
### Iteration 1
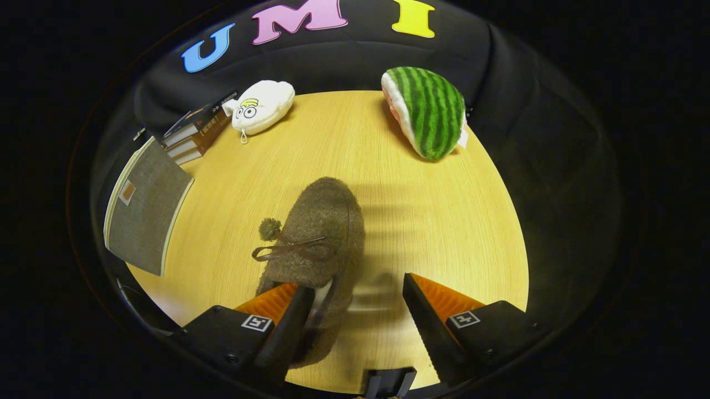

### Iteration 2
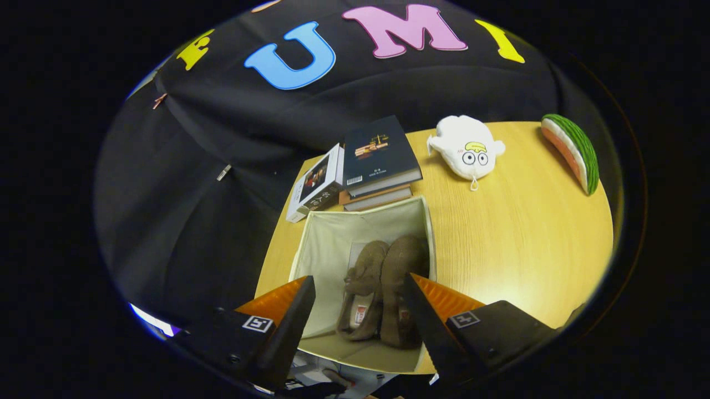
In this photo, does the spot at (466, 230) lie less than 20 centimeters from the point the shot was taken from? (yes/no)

No

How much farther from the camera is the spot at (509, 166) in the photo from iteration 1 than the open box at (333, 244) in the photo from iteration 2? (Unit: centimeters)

15.8 centimeters

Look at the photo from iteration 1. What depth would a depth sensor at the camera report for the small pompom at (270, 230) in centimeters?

Approximately 15.2 centimeters

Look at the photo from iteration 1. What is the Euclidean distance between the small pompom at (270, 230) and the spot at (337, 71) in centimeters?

Approximately 72.5 centimeters

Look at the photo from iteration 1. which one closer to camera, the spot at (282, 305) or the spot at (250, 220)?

The spot at (282, 305)

